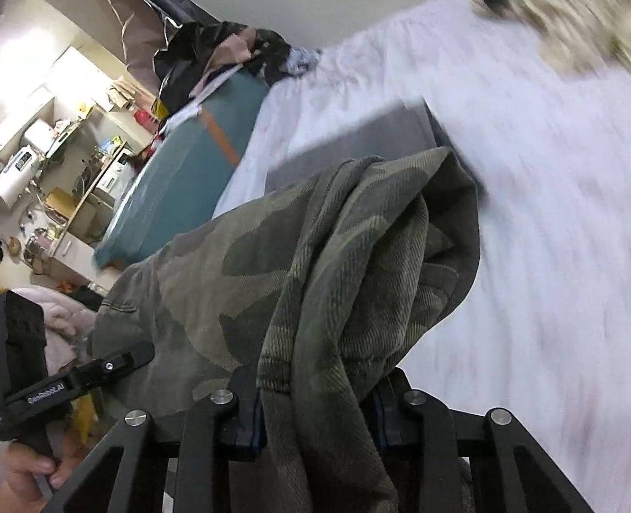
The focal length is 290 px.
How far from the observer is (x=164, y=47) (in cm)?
78.0

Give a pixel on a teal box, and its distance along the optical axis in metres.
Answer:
(187, 181), 0.596 metres

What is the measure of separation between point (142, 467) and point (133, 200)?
54.8cm

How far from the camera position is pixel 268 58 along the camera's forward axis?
956 mm

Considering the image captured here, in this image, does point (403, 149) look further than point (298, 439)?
Yes

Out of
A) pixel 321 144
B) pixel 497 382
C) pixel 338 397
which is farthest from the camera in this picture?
pixel 321 144

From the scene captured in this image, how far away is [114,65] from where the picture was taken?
1.972 metres

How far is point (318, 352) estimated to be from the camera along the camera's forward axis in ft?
0.228

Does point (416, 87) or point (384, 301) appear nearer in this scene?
point (384, 301)

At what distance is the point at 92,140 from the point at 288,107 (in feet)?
9.147

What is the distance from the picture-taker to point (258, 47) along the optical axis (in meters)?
0.896

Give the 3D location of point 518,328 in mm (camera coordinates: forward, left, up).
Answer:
(209, -181, -62)

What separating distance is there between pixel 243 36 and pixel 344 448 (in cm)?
114.5

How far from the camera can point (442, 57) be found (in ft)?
1.681

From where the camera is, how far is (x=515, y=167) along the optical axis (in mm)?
278

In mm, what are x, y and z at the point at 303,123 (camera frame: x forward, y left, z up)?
(673, 31, 330)

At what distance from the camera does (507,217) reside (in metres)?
0.263

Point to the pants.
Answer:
(244, 256)

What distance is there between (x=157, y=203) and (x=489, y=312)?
0.572 meters
